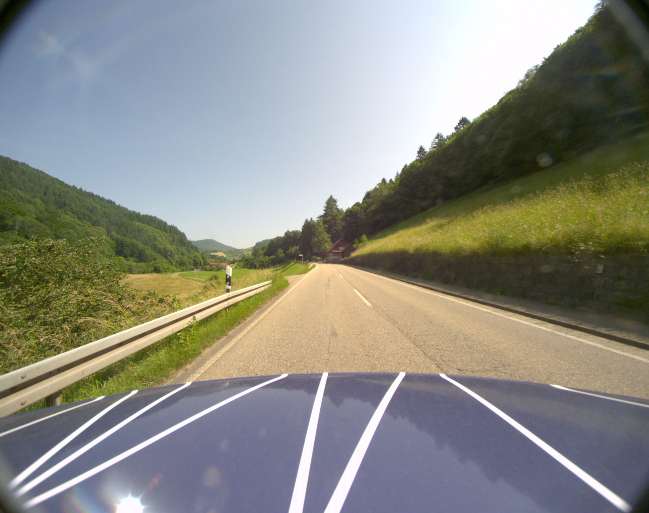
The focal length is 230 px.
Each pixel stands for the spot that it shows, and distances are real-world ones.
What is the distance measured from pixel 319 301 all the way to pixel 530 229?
329 inches

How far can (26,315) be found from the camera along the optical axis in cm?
447

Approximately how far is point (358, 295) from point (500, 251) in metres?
6.01

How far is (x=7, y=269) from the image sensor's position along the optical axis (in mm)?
4538

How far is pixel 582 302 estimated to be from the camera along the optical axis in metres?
6.02

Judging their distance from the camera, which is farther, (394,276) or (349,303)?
(394,276)

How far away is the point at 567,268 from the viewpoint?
6.57 meters

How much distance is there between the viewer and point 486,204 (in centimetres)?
2882

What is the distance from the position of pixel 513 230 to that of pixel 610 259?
3.86 metres

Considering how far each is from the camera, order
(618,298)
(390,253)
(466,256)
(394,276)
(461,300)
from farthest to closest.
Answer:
(390,253) → (394,276) → (466,256) → (461,300) → (618,298)

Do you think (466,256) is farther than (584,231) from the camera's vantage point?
Yes

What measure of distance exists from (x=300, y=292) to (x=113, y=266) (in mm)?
6998

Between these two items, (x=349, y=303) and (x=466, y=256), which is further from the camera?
(x=466, y=256)

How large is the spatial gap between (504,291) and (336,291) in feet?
22.6

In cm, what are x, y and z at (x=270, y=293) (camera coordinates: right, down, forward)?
(-218, 135, 888)

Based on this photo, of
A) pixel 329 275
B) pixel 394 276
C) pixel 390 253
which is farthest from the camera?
pixel 390 253

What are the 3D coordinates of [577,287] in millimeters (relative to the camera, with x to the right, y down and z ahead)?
(6862, 783, 6211)

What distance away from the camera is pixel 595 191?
11.9 m

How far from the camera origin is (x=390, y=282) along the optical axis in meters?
15.5

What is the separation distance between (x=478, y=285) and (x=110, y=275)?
14006 mm

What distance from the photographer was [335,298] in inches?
377

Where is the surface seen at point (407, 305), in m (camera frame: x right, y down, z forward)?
(2.87, 1.63, 8.00)

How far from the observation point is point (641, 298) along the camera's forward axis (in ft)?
16.1
